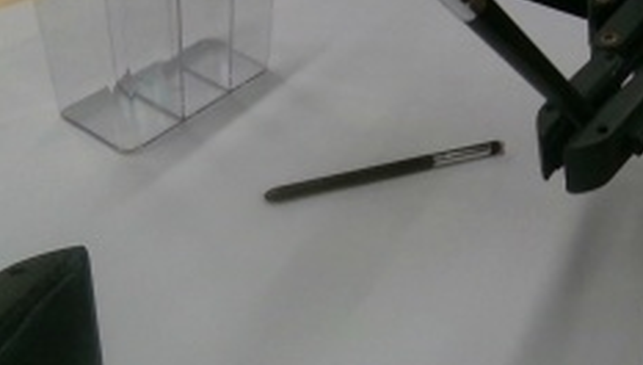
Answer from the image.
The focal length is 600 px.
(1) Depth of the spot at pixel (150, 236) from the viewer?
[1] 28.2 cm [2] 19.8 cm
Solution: [1] 28.2 cm
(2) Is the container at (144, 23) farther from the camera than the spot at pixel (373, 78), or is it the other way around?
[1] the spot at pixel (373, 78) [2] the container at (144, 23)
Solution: [1] the spot at pixel (373, 78)
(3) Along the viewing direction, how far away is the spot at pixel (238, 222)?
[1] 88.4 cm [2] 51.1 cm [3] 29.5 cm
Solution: [3] 29.5 cm
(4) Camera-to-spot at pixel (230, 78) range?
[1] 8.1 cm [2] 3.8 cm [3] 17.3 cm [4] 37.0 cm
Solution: [4] 37.0 cm
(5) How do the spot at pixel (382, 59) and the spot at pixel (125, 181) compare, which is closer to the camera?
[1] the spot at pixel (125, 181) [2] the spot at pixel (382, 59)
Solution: [1] the spot at pixel (125, 181)
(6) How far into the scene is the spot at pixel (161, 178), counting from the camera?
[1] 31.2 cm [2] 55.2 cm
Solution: [1] 31.2 cm
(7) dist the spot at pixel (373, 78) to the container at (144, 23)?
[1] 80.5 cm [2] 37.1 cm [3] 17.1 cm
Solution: [3] 17.1 cm
